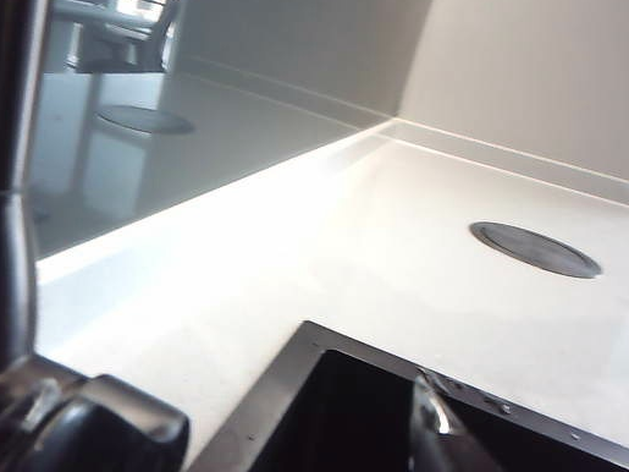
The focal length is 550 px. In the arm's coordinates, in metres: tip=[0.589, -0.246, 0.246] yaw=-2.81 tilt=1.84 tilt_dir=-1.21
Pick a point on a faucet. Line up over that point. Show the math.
Faucet: pixel (22, 428)
Where the gripper would land: below the image
Error right in the image ≈ -0.031 m
Error up in the image ≈ -0.010 m, after correcting for the viewing angle (in raw pixels, the point is above the landing spot)
Image right, in the arm's axes = (cos(yaw), sin(yaw)) = (cos(-2.81), sin(-2.81)) = (-0.946, -0.326)
Image up, in the arm's axes = (-sin(yaw), cos(yaw)) = (0.326, -0.946)
Move = error right × image right + error up × image up = -0.031 × (-0.946, -0.326) + (-0.010) × (0.326, -0.946) = (0.026, 0.020) m
Goal = tip + move = (0.589, -0.246) + (0.026, 0.020) = (0.615, -0.226) m
Distance to move = √(0.026² + 0.020²) = 0.033 m
Lined up before the move (within 0.02 m)? 0.033 ≥ 0.02, so no
